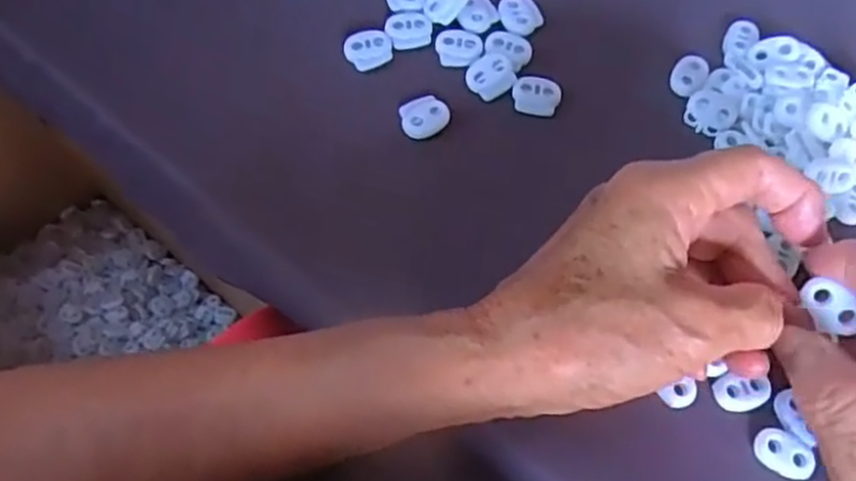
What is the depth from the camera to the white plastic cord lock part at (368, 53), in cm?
34.6
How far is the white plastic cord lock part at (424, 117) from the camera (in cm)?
33.3
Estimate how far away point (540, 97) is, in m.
0.336
